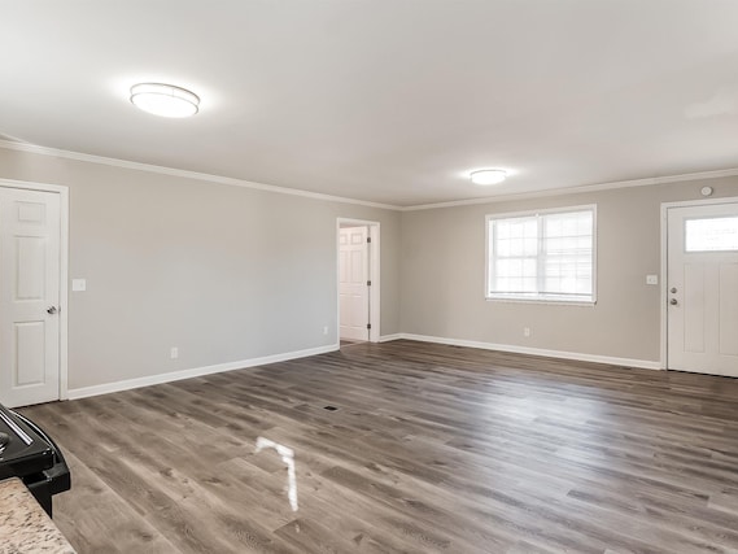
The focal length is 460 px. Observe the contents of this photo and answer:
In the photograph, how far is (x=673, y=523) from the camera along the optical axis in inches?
92.3

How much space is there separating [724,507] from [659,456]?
690 mm

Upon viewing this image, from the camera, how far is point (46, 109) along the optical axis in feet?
11.2

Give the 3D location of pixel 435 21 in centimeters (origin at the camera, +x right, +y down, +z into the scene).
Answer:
(32, -122, 220)

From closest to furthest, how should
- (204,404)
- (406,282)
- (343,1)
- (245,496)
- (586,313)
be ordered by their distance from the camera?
(343,1)
(245,496)
(204,404)
(586,313)
(406,282)

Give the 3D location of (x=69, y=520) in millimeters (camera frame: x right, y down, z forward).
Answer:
(-1543, 1256, 2385)

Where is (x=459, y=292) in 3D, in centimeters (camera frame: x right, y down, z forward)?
(152, 26, 774)

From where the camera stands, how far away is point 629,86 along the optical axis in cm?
295

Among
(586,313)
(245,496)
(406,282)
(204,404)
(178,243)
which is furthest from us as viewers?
(406,282)

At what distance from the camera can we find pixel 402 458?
3175 millimetres

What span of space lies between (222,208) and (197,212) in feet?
1.11

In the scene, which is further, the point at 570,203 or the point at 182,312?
the point at 570,203

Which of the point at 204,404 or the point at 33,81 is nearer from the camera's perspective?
the point at 33,81

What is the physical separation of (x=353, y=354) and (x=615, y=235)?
4015 mm

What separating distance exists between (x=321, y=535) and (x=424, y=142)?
325cm

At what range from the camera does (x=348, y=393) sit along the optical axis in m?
4.84

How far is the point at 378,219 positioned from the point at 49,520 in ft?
24.5

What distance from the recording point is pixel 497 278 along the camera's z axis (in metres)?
7.39

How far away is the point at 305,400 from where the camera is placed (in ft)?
15.1

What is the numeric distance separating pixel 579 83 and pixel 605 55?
390 mm

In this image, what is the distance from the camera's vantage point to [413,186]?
20.9 feet

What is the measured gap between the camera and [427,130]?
3875mm

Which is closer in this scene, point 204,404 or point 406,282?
point 204,404
